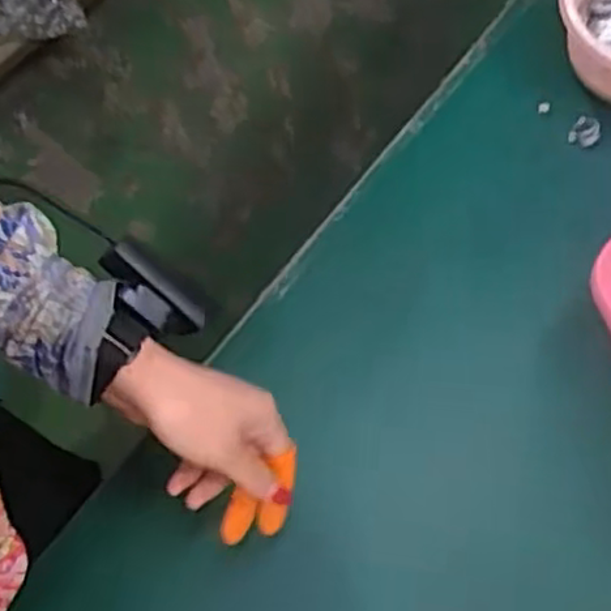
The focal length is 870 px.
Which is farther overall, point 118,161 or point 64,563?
point 118,161

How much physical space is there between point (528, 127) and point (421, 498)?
0.331m

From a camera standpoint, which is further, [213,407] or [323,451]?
[323,451]

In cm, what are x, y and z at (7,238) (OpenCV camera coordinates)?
(-16.2, -3.7, 47.4)

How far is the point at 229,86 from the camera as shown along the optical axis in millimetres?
1679

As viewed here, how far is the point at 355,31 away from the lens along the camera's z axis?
5.688ft

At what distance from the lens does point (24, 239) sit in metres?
0.470

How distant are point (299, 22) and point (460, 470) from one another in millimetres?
1341

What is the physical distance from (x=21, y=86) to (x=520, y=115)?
1.275 meters

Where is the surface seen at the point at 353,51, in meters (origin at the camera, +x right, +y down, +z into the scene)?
(0.097, -0.516, 1.746)

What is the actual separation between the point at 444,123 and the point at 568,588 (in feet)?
1.286

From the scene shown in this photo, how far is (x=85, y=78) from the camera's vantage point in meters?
1.701

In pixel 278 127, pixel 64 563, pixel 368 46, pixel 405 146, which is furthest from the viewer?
pixel 368 46

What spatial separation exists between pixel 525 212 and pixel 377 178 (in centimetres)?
12.8

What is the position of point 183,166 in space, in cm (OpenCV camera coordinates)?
(-23.1, -26.4, 164.3)

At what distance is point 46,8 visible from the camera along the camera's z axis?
143.0cm

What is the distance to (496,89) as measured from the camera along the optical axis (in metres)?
0.757

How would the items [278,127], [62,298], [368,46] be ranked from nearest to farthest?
1. [62,298]
2. [278,127]
3. [368,46]

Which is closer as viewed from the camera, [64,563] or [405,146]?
[64,563]

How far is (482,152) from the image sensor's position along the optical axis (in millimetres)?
740

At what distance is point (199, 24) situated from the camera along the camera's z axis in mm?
1718

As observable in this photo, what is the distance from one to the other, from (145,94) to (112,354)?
4.189 feet

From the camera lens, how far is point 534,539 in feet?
2.079
